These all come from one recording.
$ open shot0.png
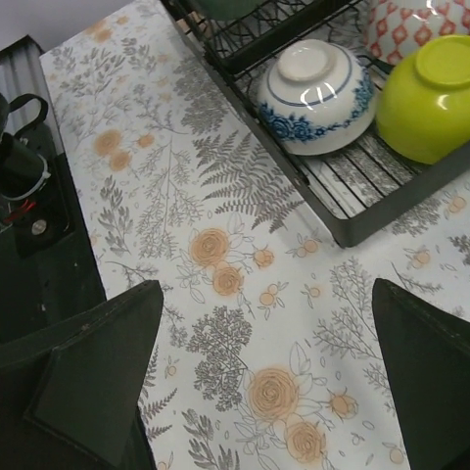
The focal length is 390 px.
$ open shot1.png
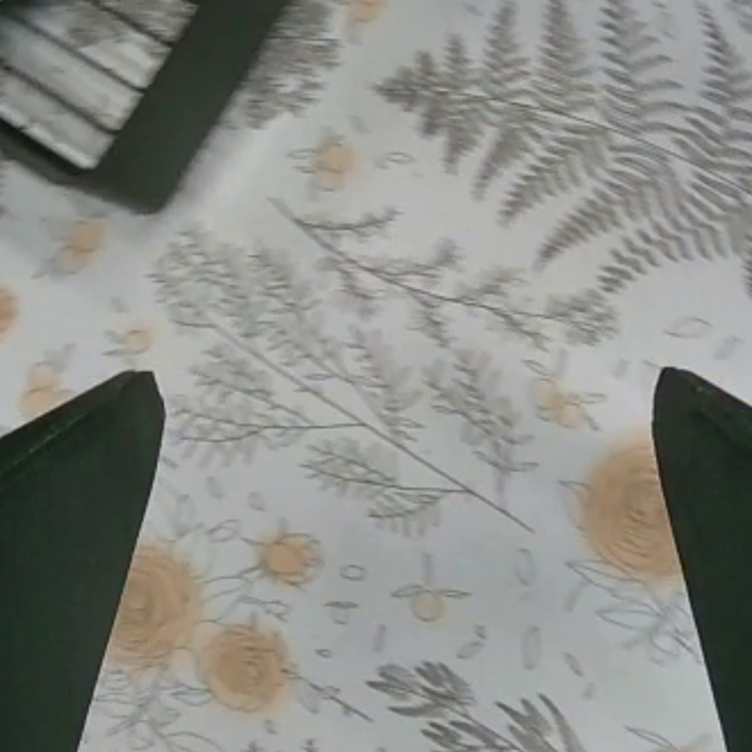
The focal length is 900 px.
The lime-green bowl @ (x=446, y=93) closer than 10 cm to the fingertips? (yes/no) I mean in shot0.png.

no

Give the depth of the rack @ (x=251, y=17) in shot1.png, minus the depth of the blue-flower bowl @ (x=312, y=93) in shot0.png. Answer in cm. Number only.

-5.2

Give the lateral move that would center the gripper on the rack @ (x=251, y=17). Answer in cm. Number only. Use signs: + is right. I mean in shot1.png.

-4.8

